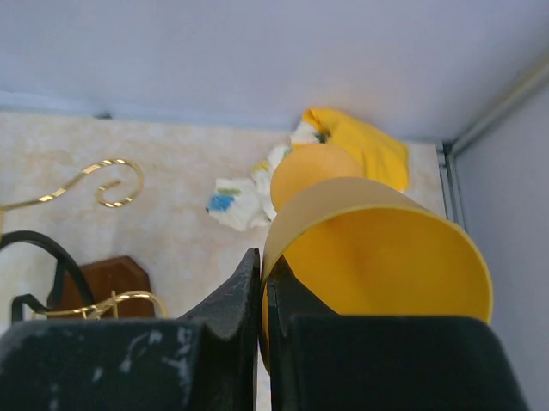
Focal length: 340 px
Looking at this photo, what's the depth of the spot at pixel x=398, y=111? 573 mm
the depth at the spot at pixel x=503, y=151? 525 mm
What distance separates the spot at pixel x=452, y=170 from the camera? 629 mm
